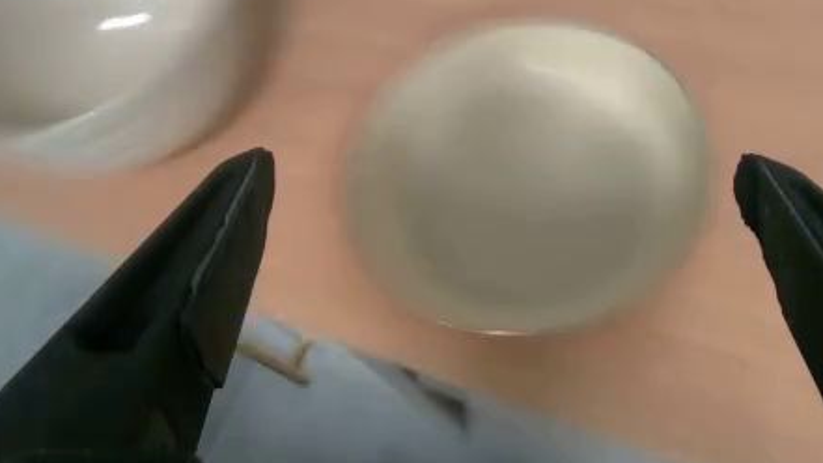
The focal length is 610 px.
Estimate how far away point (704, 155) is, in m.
0.24
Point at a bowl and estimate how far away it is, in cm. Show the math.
Location: (527, 161)
Endpoints: (346, 177), (706, 177)
Size in the image = 706 - 346 = 360 px
Actual size ≈ 14.7 cm
Distance = focal length · actual size / size in the image = 610 · 14.7 / 360 = 24.9 cm
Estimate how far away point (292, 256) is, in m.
0.25
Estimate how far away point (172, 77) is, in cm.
26.8
